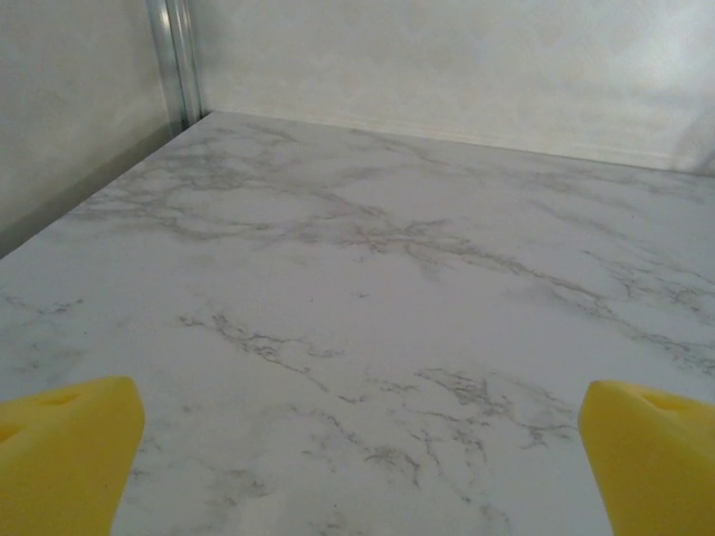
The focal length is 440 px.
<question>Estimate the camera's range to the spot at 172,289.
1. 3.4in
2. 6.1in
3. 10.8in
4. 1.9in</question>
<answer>3</answer>
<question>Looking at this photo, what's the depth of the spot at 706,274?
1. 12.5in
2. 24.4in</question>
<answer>1</answer>
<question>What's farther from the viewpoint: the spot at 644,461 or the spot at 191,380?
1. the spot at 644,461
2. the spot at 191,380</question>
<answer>2</answer>
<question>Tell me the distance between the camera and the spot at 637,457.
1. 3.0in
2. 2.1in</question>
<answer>1</answer>
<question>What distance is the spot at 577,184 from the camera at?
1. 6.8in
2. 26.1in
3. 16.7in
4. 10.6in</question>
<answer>3</answer>
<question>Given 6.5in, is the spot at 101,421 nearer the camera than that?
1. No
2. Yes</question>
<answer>2</answer>
